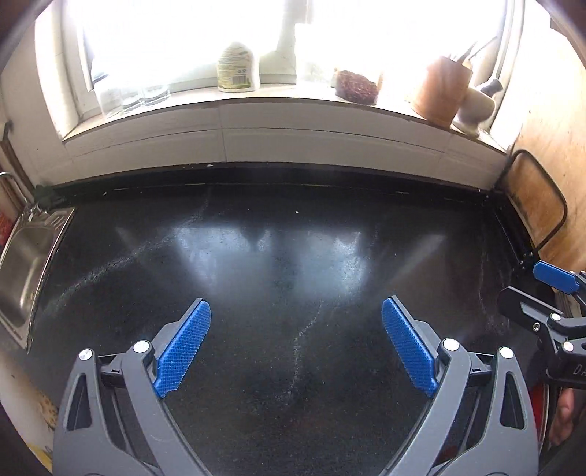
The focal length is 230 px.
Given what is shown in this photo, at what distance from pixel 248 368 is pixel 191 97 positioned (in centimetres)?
44.5

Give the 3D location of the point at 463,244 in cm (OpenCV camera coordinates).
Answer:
(35.7, 1.2, 38.0)

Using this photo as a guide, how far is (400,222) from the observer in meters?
0.401

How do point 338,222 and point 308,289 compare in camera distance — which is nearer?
point 308,289

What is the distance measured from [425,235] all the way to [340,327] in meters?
0.254

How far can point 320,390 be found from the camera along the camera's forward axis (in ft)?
0.747

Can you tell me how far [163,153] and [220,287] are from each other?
0.299 metres

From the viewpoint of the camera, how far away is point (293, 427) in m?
0.198

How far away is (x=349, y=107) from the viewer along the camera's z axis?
326 mm

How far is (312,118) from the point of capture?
0.347 m

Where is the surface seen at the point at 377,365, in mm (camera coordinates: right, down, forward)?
(108, 166, 247)

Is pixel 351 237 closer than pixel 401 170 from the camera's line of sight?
Yes

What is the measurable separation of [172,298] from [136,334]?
0.083m

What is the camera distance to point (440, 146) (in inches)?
14.55

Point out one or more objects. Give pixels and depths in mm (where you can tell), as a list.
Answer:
- jar (356,88): 312 mm
- steel sink (21,267)
- bottle (236,67): 290 mm
- black speckled countertop (293,263): 336 mm

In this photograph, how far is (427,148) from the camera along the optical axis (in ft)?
1.239

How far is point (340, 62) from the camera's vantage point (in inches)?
11.76

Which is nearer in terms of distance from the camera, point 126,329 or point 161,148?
point 126,329
